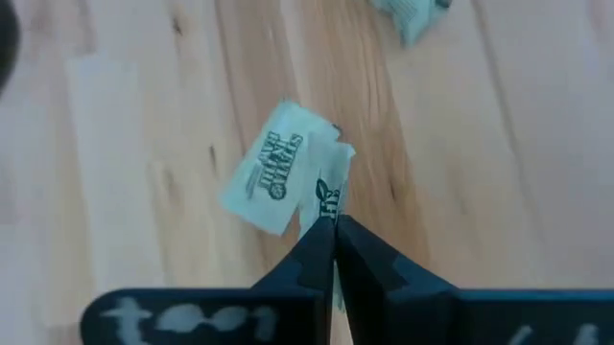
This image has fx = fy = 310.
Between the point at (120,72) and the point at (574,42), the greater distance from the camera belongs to the point at (120,72).
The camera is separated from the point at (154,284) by 163 millimetres.
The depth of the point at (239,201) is 156 millimetres.
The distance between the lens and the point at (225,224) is 158 millimetres.
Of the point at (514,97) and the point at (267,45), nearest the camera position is the point at (514,97).
